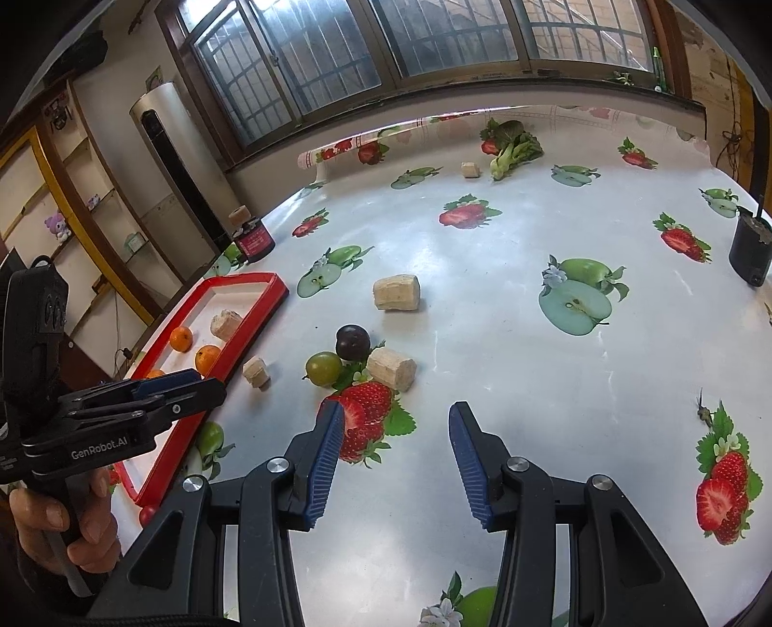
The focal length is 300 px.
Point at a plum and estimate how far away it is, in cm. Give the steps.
Position in the image: (353, 341)
Endpoints: (353, 324), (353, 361)
Apparent span = 361 − 324 = 37 px
True span ≈ 2.8 cm
Depth = focal length × true span / apparent span = 300 × 2.8 / 37 = 22.7 cm
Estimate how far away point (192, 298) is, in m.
0.39
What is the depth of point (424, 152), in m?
0.51
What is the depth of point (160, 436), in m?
0.24
